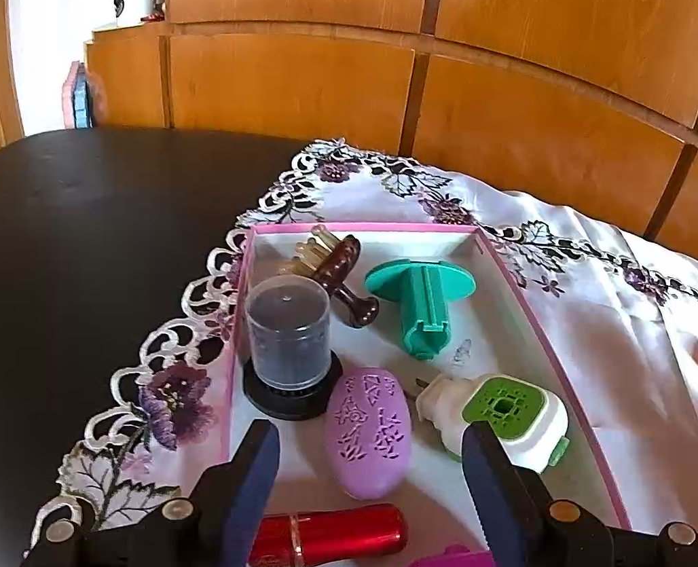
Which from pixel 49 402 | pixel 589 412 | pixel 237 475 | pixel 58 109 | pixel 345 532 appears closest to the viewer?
pixel 237 475

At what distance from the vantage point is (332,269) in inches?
9.71

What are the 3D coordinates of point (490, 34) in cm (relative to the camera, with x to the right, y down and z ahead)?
(16.5, -30.7, 42.1)

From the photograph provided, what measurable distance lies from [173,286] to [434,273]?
0.197 m

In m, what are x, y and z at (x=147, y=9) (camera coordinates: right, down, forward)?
(-0.369, -0.508, 0.576)

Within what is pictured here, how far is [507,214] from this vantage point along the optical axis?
433 millimetres

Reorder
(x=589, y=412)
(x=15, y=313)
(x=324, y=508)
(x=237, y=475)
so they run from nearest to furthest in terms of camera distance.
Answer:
(x=237, y=475)
(x=324, y=508)
(x=589, y=412)
(x=15, y=313)

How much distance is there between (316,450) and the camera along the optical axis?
20.8 centimetres

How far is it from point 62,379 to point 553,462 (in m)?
0.300

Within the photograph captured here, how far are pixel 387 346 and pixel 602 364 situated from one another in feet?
0.565

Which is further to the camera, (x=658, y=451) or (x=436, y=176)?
(x=436, y=176)

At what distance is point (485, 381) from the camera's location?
20.0 cm

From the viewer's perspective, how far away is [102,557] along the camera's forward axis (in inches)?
2.35

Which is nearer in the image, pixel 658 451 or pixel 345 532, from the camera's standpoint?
pixel 345 532

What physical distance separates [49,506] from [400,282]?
266 mm

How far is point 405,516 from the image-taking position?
166 mm

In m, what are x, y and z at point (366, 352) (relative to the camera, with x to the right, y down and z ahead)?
(0.011, 0.044, 0.263)

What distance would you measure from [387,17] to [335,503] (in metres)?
0.515

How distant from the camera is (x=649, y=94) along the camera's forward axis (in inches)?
15.40

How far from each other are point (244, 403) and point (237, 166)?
33.6cm

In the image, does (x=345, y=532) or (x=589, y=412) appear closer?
(x=345, y=532)

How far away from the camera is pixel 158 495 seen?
0.587ft

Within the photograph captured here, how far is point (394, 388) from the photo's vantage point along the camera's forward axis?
0.214 m
